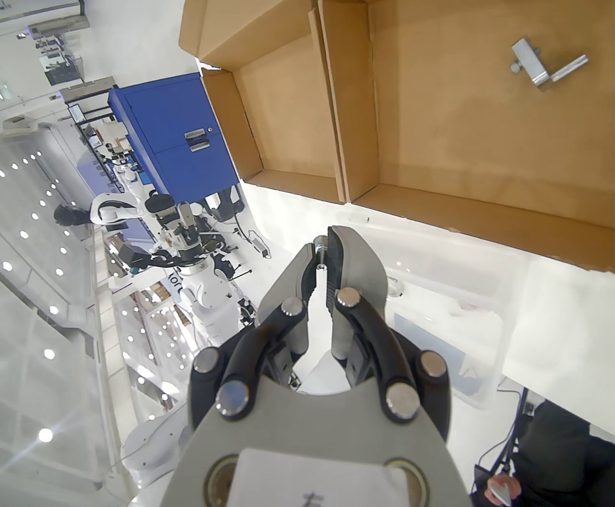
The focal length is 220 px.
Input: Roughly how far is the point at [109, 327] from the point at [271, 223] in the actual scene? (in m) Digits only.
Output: 5.003
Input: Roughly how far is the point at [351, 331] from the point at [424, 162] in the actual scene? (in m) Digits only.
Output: 0.240
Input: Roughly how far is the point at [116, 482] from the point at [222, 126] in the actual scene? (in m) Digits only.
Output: 4.664
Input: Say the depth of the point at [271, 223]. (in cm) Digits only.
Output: 67.9
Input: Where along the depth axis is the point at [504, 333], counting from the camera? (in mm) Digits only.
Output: 300
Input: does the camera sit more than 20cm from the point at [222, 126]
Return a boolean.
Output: true
